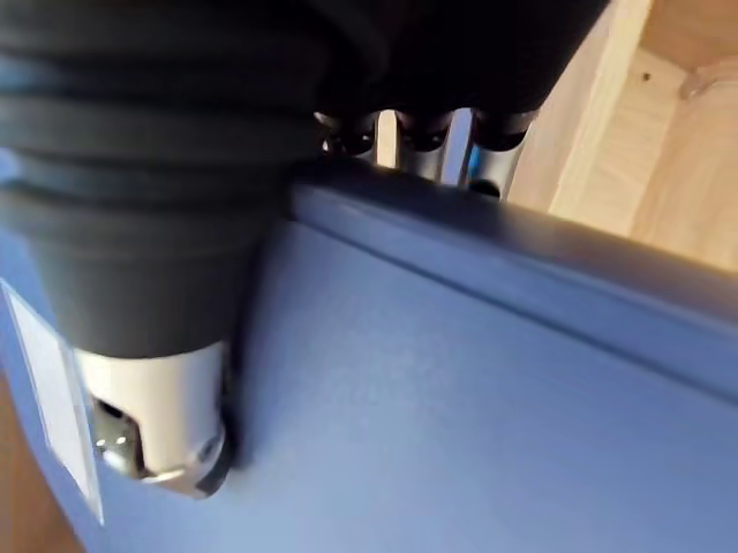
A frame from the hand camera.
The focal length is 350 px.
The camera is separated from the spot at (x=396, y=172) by 7.9 cm.
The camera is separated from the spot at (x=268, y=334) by 8.1 cm.
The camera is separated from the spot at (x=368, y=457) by 7.4 cm.
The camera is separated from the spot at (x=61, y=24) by 4.0 cm.
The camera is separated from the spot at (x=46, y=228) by 5.4 cm.
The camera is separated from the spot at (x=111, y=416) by 7.5 cm.
